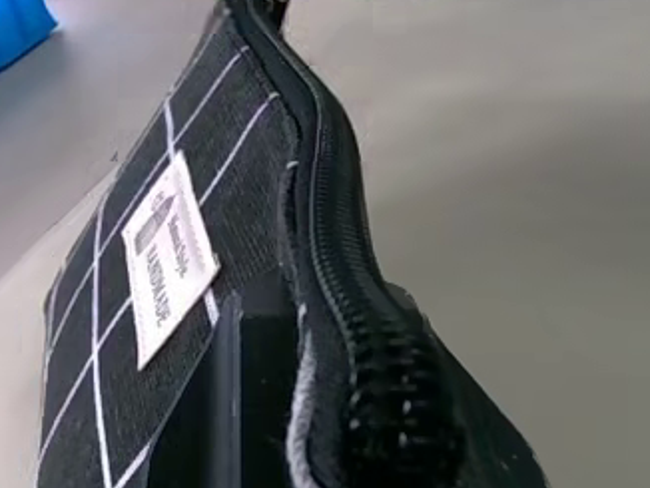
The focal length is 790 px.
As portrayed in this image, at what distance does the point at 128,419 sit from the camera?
0.128m

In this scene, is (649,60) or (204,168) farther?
(649,60)

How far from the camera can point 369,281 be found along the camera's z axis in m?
0.080

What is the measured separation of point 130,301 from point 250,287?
0.063 meters

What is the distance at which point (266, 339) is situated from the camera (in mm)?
79

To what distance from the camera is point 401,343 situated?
69mm

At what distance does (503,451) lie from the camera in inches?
2.80

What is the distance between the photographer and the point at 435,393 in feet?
0.211

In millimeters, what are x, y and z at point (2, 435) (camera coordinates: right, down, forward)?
(-84, 50, 198)

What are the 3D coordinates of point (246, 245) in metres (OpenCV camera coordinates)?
(-0.012, 0.000, 0.120)

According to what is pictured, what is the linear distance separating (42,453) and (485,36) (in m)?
0.251

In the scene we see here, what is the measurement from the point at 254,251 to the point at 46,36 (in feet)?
1.697

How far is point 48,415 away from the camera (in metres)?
0.166

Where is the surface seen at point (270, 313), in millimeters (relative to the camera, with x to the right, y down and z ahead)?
(-6, 7, 83)

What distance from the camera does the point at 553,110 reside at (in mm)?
275

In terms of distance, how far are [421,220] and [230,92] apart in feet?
0.316

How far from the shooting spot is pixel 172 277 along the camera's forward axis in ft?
0.461

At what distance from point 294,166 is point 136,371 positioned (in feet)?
0.158
